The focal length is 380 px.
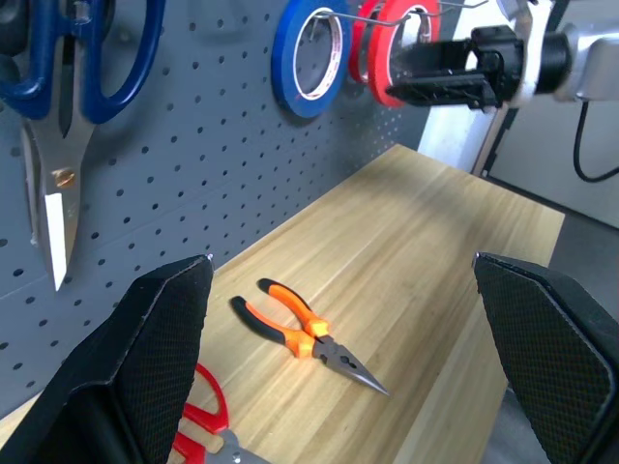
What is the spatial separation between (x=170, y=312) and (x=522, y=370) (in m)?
0.075

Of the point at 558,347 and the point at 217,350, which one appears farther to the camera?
the point at 217,350

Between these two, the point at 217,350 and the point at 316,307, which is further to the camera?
the point at 316,307

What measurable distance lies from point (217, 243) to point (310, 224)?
13.4 cm

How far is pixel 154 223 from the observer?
0.297 m

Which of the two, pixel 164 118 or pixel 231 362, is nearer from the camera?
pixel 164 118

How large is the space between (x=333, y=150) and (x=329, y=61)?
12.6 centimetres

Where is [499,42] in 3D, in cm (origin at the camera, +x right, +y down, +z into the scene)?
(17.0, -17.0, 33.0)

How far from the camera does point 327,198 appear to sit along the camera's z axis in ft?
1.688

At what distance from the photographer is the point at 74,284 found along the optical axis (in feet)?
0.869

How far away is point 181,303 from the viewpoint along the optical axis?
0.082 meters

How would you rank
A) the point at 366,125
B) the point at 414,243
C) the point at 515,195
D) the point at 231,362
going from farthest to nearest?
the point at 515,195 → the point at 366,125 → the point at 414,243 → the point at 231,362

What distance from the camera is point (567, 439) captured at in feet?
0.217

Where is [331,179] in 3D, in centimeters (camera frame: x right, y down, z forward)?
(3.3, -7.4, 51.4)

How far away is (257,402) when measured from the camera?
29.7 centimetres

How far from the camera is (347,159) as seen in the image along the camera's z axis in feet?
1.738

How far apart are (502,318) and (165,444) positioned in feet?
0.256

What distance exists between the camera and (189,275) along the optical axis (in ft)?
0.289

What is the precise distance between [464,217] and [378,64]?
0.819ft

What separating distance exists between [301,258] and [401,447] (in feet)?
0.685

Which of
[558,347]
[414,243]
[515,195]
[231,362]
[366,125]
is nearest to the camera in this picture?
[558,347]

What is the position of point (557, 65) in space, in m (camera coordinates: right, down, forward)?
(0.218, -0.148, 0.325)

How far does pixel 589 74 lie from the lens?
0.321 meters
